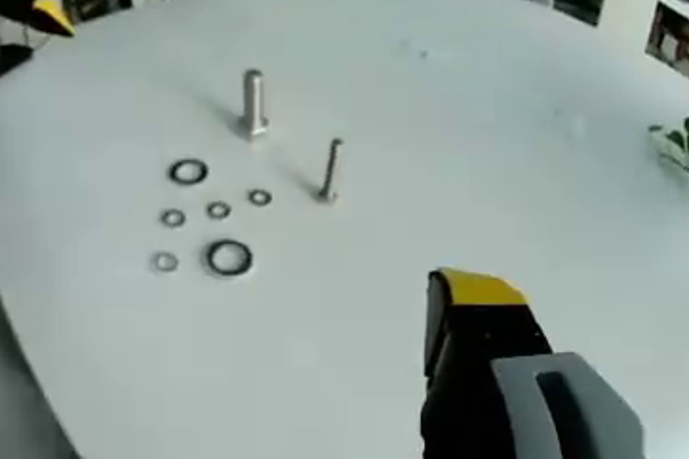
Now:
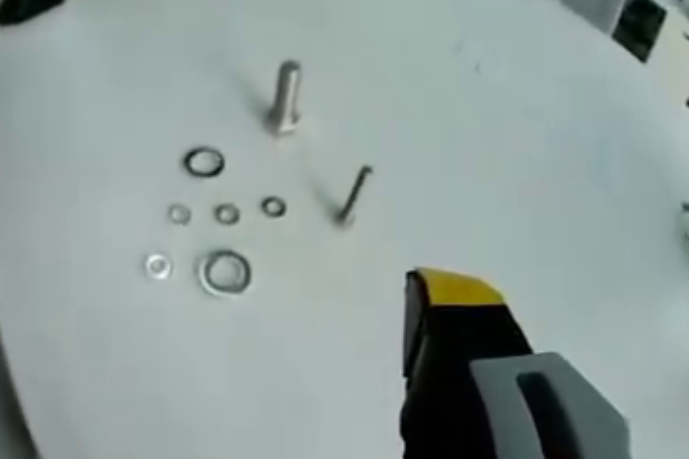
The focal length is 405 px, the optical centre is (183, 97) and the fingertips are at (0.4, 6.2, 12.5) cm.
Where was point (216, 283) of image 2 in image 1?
[220, 268]
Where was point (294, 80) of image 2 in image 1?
[258, 87]
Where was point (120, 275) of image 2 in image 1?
[129, 275]
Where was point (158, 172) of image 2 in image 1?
[148, 185]
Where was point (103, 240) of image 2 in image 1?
[107, 249]
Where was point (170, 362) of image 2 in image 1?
[190, 344]
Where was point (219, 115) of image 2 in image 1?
[194, 129]
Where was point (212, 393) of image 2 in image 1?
[236, 366]
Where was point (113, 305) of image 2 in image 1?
[126, 303]
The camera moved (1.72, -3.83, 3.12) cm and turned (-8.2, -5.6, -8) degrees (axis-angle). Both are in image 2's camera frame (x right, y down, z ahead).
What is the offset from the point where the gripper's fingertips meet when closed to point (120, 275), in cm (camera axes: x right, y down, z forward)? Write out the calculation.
Same point in image 1: (129, 275)
Lens distortion: noticeable, but triangulation still works here
With the camera's turn undone = (129, 275) rotated by (8.2, 5.6, 8) degrees = (152, 202)
Parallax in y = 202 - 275 = -73 px
Pixels from centre = 202 - 97 = 105 px
Depth = (focal length * move down - pixels from centre * move ahead) / parallax = (405 * (-3.83) - 105 * 3.12) / (-73) = (-1551.15 - 327.6) / (-73) = -1878.75 / (-73) = 25.7 cm
Right of the camera ≈ -4.4 cm
Down from the camera ≈ 12.3 cm
From the fingertips = (right, down, depth) - fingertips = (-4.4, 12.3, 25.7) - (0.4, 6.2, 12.5) = (-4.8, 6.1, 13.2) cm
Would the fingertips close on that exact spot? no
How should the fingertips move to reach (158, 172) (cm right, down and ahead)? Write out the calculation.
Same point in image 1: (148, 185)
Lens distortion: small
With the camera's turn undone = (148, 185) rotated by (8.2, 5.6, 8) degrees = (180, 123)
Parallax in y = 123 - 172 = -49 px
Pixels from centre = 123 - 97 = 26 px
Depth = (focal length * move down - pixels from centre * move ahead) / parallax = (405 * (-3.83) - 26 * 3.12) / (-49) = (-1551.15 - 81.12) / (-49) = -1632.27 / (-49) = 33.3 cm
Right of the camera = (x - centre x) * depth / focal length = (158 - 183) * 33.3 / 405 = -2.1 cm
Down from the camera = (y - centre y) * depth / focal length = (172 - 97) * 33.3 / 405 = 6.2 cm
From the fingertips = (right, down, depth) - fingertips = (-2.1, 6.2, 33.3) - (0.4, 6.2, 12.5) = (-2.5, 0.0, 20.8) cm
Would the fingertips close on that exact spot? no
